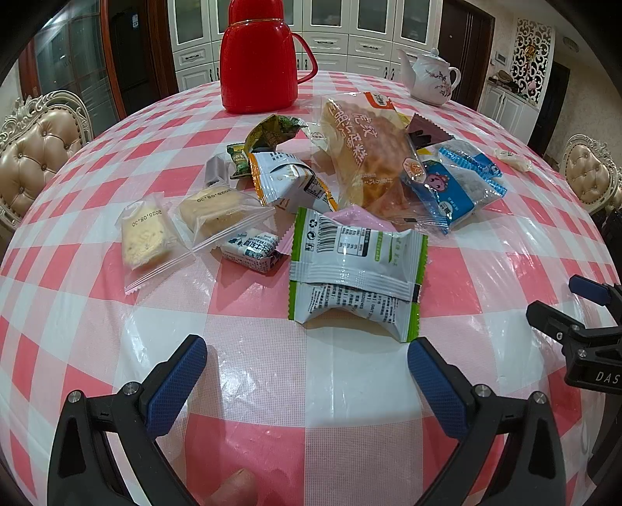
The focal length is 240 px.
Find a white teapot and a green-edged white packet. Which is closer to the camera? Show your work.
White teapot: pixel (428, 83), depth ≈ 39.3 cm
Green-edged white packet: pixel (335, 253), depth ≈ 10.8 cm
Depths: 10.8 < 39.3
Closer: green-edged white packet
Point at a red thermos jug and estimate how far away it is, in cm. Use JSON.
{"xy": [260, 79], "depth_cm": 28.2}
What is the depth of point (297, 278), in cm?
11.8
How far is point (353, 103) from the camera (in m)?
0.146
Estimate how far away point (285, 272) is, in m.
0.141
